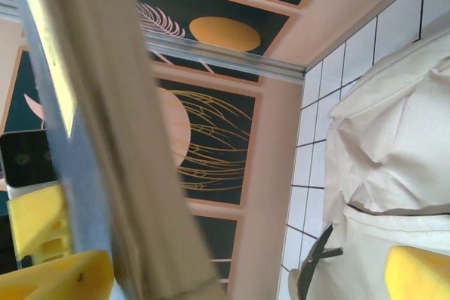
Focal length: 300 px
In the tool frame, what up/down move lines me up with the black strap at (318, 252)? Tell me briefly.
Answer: It's 291 millimetres down.
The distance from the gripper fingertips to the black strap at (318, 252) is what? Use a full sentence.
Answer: The separation between the fingertips and the black strap at (318, 252) measures 434 millimetres.
